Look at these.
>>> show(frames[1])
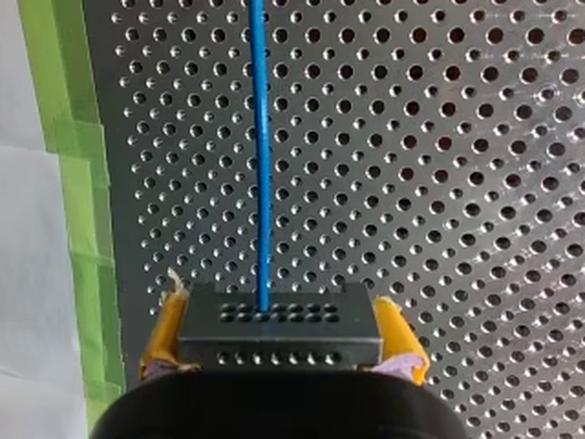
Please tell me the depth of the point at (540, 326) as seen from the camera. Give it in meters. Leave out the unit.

0.360

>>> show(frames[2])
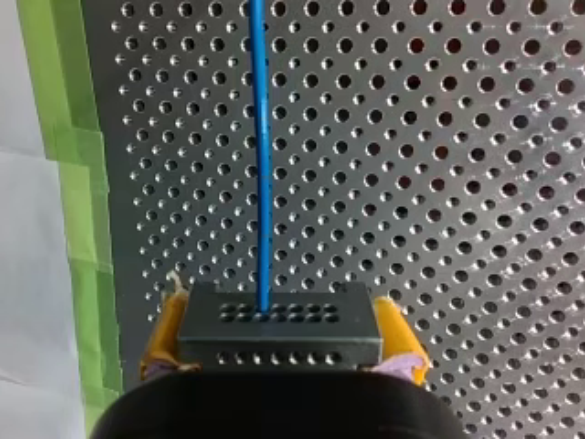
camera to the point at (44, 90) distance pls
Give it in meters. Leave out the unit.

0.391

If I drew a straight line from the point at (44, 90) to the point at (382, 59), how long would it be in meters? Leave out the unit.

0.238

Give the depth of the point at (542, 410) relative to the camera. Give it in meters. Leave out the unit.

0.382

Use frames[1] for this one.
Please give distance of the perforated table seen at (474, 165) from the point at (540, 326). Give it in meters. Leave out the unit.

0.116

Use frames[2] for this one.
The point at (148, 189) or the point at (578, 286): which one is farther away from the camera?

point at (148, 189)

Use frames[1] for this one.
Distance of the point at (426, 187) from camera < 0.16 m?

no

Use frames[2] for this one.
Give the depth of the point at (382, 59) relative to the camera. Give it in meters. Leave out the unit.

0.325

